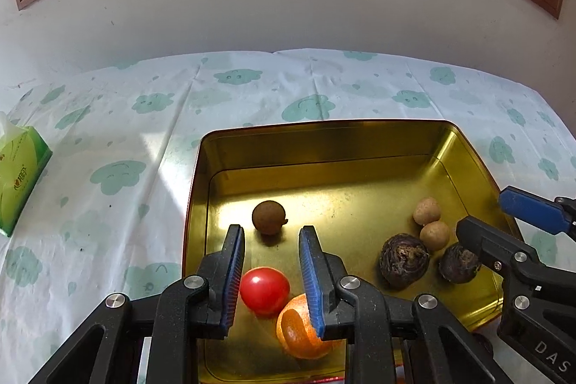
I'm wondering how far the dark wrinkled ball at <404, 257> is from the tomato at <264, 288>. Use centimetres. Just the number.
9.5

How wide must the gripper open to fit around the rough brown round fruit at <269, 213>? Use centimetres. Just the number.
2.5

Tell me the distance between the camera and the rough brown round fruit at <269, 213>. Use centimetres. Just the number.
18.8

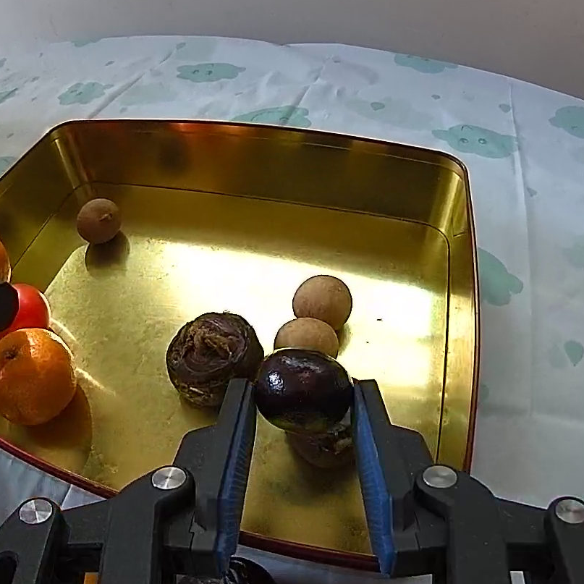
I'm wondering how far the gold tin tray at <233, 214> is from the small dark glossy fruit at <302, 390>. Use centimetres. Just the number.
15.5

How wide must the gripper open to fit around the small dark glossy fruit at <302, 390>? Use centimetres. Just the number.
2.6

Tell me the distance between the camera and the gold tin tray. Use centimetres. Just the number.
24.6

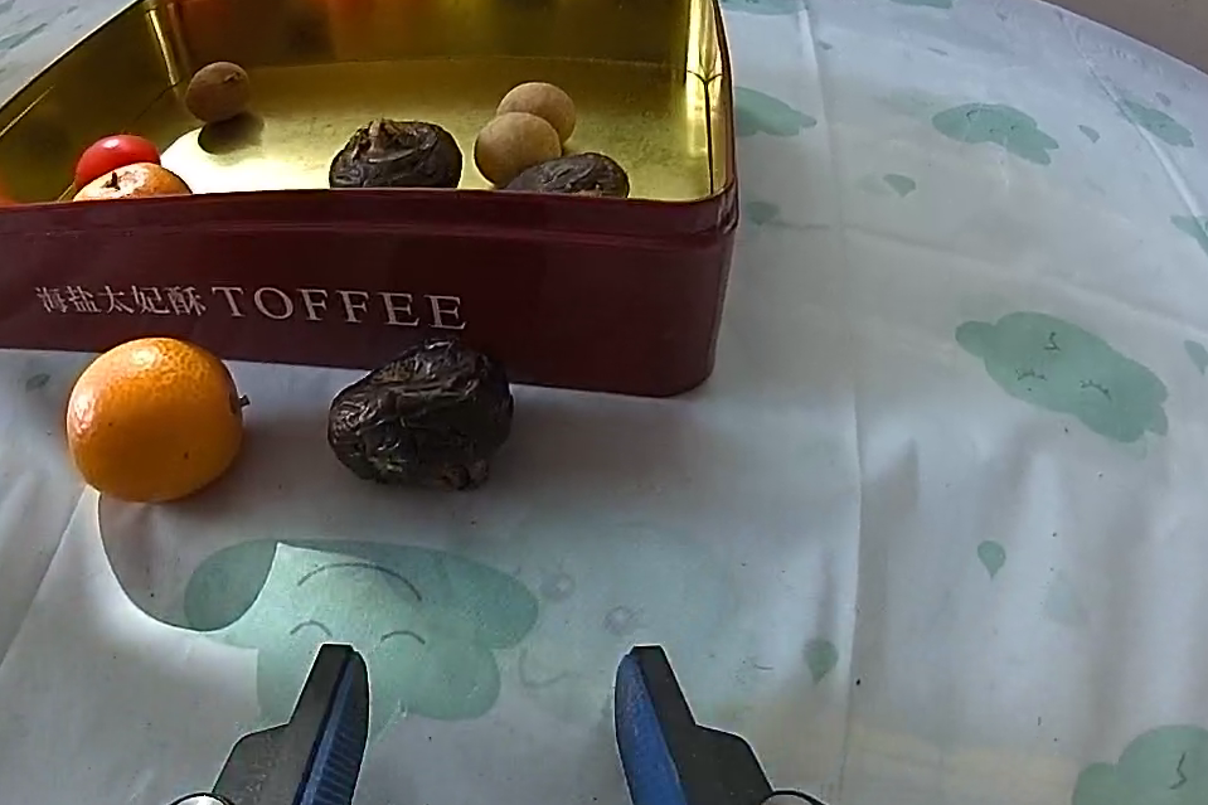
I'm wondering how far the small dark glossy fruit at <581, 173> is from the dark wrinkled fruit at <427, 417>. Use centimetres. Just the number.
8.5

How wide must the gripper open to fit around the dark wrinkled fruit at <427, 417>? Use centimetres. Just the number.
3.5

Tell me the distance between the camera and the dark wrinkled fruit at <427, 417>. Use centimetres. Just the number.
14.2

